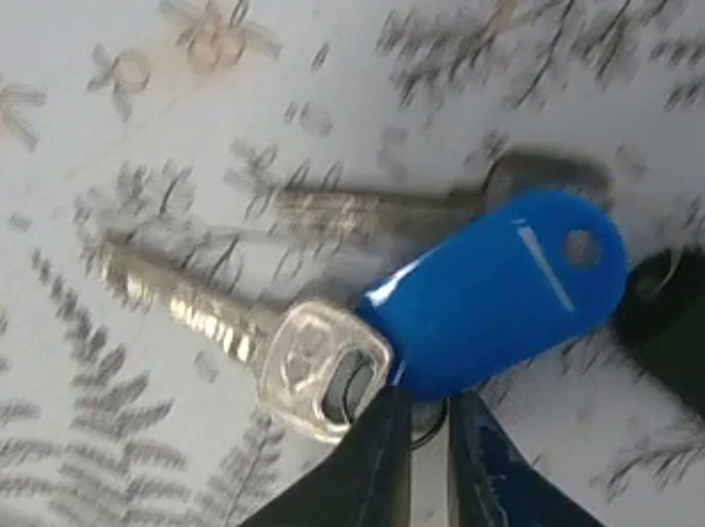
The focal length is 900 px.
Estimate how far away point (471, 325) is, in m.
0.136
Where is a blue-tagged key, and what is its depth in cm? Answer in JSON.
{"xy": [532, 274], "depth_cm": 13.2}
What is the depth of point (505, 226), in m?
0.131
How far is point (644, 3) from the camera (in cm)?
13.4
